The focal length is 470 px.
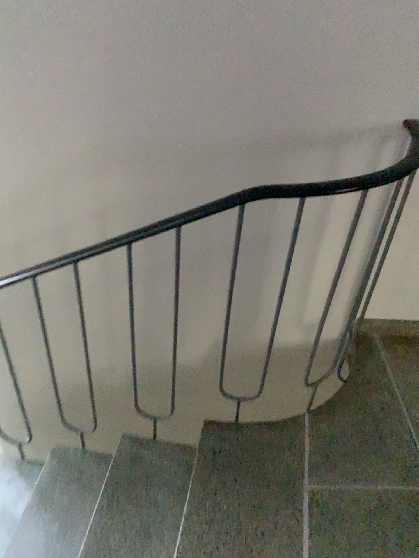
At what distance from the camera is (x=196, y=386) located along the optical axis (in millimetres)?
2258

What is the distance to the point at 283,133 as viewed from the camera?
4.90 ft

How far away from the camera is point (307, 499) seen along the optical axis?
1438 mm

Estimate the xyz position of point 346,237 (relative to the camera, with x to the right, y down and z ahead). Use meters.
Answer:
(0.39, -0.10, 1.31)

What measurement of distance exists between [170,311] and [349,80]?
1.10 m

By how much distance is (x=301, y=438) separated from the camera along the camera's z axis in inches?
62.8

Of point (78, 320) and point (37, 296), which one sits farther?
point (37, 296)

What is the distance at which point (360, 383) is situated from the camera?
1824mm

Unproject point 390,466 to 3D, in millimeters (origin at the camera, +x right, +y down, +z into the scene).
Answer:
(599, 637, 1533)

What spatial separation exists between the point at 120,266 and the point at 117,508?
857 mm

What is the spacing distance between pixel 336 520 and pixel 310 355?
50cm

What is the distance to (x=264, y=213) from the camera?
1692mm

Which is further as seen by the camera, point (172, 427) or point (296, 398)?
point (172, 427)

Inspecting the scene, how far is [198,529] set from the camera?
1.38 metres

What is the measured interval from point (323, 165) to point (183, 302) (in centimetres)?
78

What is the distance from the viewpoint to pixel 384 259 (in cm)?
177

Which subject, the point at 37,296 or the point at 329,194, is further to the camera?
the point at 37,296

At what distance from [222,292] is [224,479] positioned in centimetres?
71

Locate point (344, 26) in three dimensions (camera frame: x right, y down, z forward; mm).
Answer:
(381, -691, 1303)

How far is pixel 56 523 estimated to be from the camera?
167 cm

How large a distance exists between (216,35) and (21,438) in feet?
6.99

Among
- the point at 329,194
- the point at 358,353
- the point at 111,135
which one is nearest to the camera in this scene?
the point at 329,194

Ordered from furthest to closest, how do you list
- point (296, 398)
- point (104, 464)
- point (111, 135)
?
point (296, 398), point (104, 464), point (111, 135)
